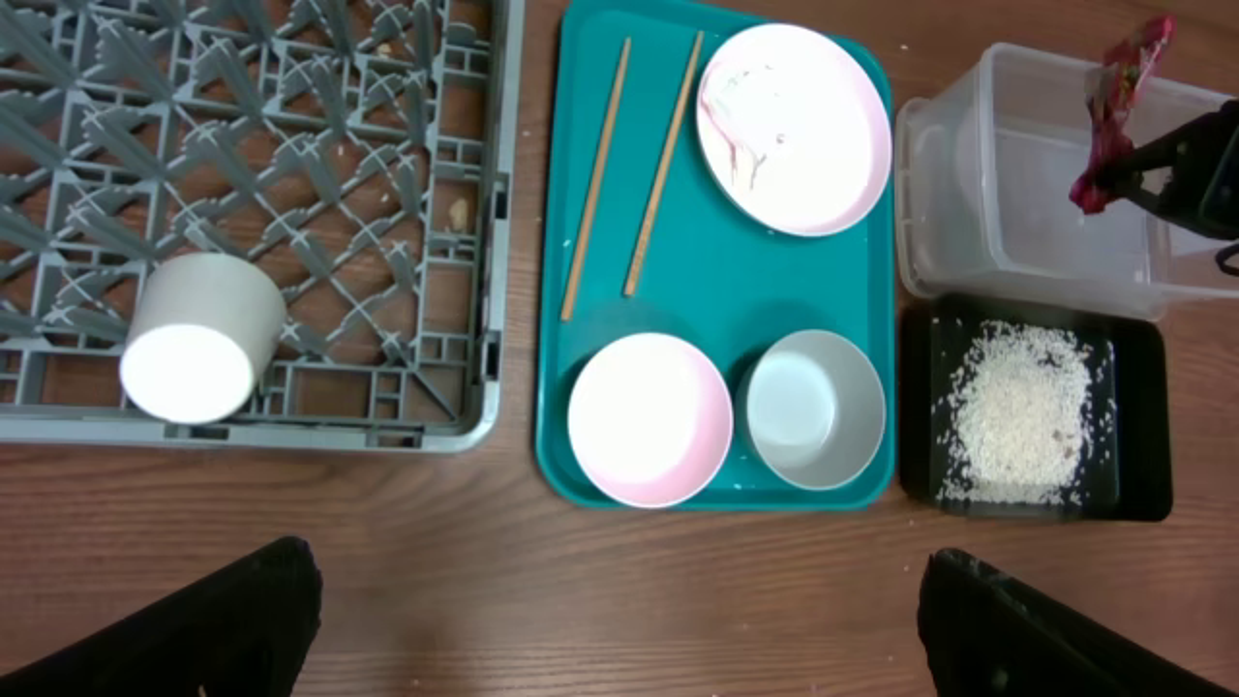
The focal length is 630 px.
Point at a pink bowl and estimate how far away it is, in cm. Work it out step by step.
Pixel: (651, 399)
Opposite edges: (591, 361), (710, 481)
Apparent size = √((710 - 591)² + (481 - 361)²) = 169 px
Actual size ≈ 12.0 cm
Depth = focal length × actual size / apparent size = 630 × 12.0 / 169 = 44.7 cm
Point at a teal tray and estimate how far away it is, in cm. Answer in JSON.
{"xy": [746, 283], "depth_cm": 52.0}
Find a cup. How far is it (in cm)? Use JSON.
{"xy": [208, 318], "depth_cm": 31.5}
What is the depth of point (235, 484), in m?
0.406
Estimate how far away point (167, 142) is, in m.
0.402
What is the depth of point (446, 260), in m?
0.444
